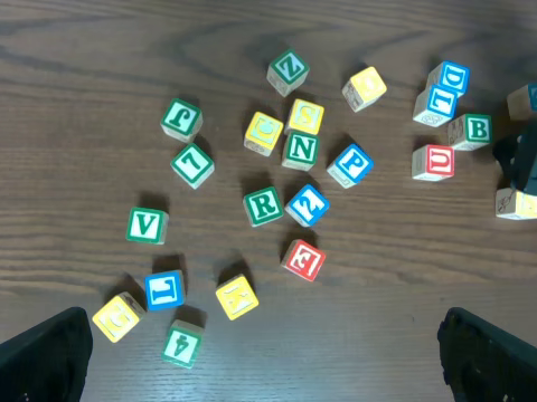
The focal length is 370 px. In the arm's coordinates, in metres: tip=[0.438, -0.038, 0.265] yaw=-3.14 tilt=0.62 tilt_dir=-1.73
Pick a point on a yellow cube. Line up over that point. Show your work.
Yellow cube: pixel (235, 295)
Spot straight below the gripper: (229, 279)
Offset right in the image ~ 0.006 m
Offset up in the image ~ -0.014 m
Image right, in the arm's axes = (cos(yaw), sin(yaw)) = (cos(-3.14), sin(-3.14)) = (-1.000, -0.002)
Image up, in the arm's axes = (-sin(yaw), cos(yaw)) = (0.002, -1.000)
Move = offset right * image right + offset up * image up = 0.006 * (-1.000, -0.002) + (-0.014) * (0.002, -1.000) = (-0.006, 0.014) m
Goal = tip + move = (0.438, -0.038) + (-0.006, 0.014) = (0.432, -0.024) m
Distance to move = sqrt((-0.006)**2 + 0.014**2) = 0.015 m
Lined up before the move (within 0.02 m)? 0.015 < 0.02, so yes
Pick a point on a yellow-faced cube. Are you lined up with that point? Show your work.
Yellow-faced cube: pixel (121, 313)
Spot straight below the gripper: (229, 279)
Offset right in the image ~ -0.094 m
Offset up in the image ~ -0.030 m
Image right, in the arm's axes = (cos(yaw), sin(yaw)) = (cos(-3.14), sin(-3.14)) = (-1.000, -0.002)
Image up, in the arm's axes = (-sin(yaw), cos(yaw)) = (0.002, -1.000)
Move = offset right * image right + offset up * image up = -0.094 * (-1.000, -0.002) + (-0.030) * (0.002, -1.000) = (0.094, 0.030) m
Goal = tip + move = (0.438, -0.038) + (0.094, 0.030) = (0.532, -0.008) m
Distance to move = sqrt(0.094**2 + 0.030**2) = 0.099 m
Lined up (within 0.02 m)? 0.099 >= 0.02, so no
